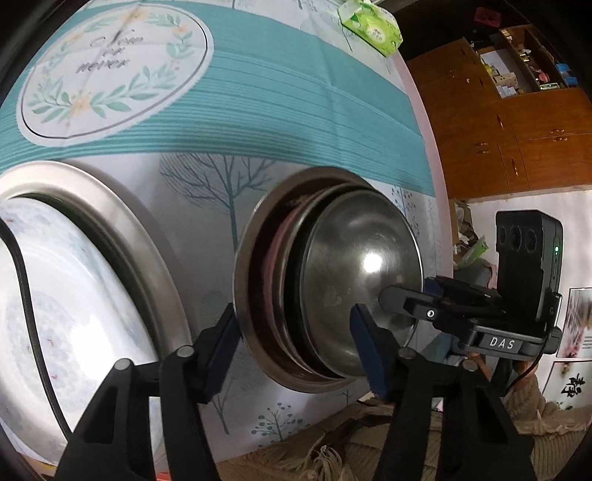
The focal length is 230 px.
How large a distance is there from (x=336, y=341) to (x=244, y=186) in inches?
4.81

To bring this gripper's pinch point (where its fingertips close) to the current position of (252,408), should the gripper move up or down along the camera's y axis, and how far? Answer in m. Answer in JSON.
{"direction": "down", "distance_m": 0.095}

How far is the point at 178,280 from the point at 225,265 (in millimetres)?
34

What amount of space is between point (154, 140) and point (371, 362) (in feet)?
0.589

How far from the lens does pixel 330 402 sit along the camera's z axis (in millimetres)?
197

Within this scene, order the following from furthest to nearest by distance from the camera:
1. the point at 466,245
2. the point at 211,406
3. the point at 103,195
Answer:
the point at 466,245 → the point at 211,406 → the point at 103,195

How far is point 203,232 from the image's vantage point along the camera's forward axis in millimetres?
142

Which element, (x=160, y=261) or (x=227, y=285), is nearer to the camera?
(x=160, y=261)

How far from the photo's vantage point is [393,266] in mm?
151

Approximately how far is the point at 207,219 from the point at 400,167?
273mm

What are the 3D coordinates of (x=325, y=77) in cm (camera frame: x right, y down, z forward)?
(3.8, -21.1, 21.6)

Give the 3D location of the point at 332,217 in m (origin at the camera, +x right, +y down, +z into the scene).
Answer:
(0.020, -0.017, 0.117)

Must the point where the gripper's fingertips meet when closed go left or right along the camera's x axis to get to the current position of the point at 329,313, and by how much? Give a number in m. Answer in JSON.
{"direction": "right", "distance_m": 0.020}

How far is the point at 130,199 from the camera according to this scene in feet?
0.374

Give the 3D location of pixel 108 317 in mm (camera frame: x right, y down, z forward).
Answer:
(-102, 37, 89)

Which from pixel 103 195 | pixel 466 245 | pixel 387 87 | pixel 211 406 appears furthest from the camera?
pixel 466 245

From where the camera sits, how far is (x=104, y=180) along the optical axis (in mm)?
103

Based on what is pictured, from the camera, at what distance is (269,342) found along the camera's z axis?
108mm

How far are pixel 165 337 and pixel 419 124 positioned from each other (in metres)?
0.513

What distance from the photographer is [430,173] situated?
353 millimetres

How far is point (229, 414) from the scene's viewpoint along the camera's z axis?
0.141 metres

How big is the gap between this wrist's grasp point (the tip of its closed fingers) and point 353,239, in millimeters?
54

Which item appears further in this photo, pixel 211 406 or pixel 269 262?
pixel 211 406

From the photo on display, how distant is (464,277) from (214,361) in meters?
1.606

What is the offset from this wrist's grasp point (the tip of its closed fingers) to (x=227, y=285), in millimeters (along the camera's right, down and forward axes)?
(-45, -11, 19)

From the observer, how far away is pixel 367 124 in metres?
0.251
